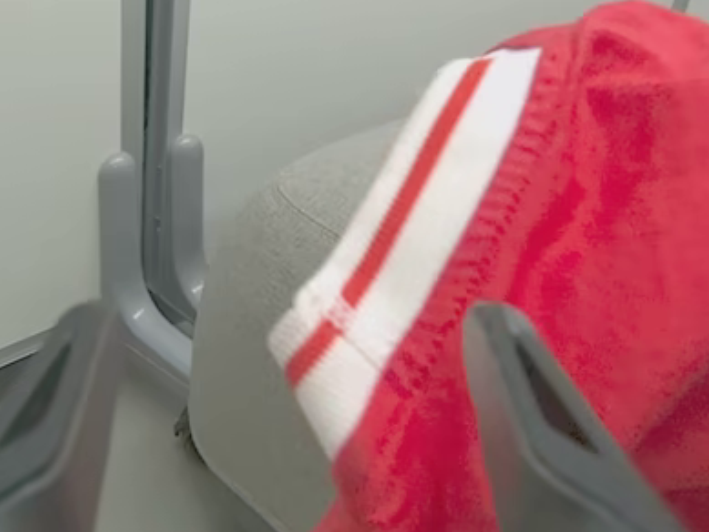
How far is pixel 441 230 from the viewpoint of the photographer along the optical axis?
6.67 inches

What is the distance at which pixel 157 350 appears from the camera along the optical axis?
2.784 feet

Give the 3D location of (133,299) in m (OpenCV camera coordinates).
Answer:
(-0.215, 0.033, 0.865)

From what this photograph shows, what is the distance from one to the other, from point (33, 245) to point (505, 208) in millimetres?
677

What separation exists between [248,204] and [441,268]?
0.451 metres

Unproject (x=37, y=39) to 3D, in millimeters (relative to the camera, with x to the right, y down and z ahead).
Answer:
(-248, -179, 689)

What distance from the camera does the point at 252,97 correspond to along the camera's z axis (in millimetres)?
897

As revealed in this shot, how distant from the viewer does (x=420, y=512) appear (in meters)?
0.149

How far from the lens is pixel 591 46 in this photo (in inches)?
7.13

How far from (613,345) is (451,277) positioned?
3.1cm

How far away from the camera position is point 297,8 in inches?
34.90

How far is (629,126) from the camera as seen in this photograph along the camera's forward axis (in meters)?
0.172

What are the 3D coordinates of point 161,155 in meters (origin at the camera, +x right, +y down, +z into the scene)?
(-0.183, -0.105, 0.842)

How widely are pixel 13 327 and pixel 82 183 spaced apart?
0.146m

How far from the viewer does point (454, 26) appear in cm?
109.8

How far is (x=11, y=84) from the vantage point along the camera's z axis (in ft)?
2.259
